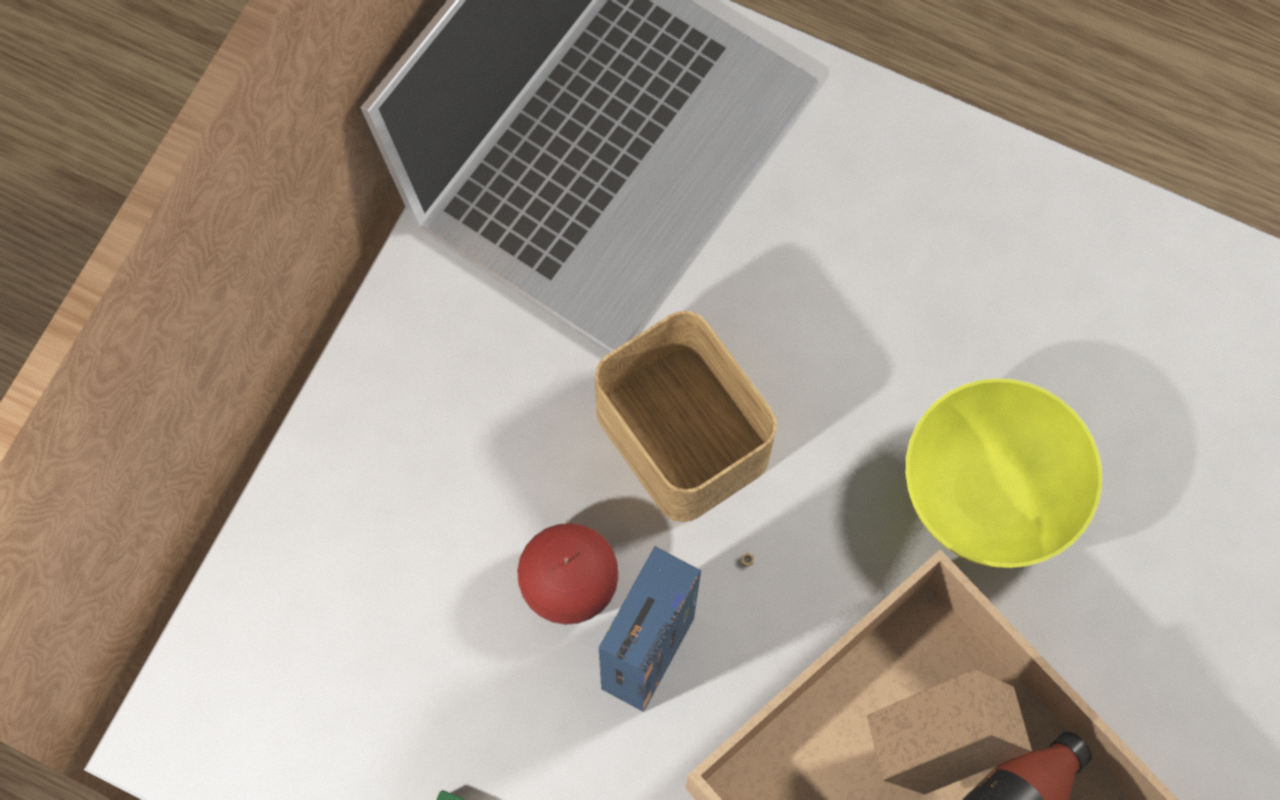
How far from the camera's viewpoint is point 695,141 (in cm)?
174.6

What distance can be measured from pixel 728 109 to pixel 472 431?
14.06 inches

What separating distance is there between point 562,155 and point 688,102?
0.12 metres

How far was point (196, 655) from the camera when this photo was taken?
1617 millimetres

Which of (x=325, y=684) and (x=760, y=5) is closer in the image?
(x=325, y=684)

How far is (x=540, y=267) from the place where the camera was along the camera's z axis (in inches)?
67.25

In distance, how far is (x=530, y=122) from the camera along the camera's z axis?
1.75 m

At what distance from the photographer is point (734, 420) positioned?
1678 mm

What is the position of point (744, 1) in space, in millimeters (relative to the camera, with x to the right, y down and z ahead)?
(131, -499, 2562)

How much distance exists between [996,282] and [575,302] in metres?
0.35

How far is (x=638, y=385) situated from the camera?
1.69 meters

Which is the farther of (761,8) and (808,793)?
(761,8)

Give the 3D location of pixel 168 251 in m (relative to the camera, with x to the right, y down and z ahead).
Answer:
(-0.311, -0.098, 1.349)

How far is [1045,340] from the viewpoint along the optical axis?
67.11 inches

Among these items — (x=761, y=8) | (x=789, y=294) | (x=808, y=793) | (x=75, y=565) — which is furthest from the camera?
(x=761, y=8)

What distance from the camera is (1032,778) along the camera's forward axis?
4.914 feet

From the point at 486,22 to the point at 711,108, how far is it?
0.23m
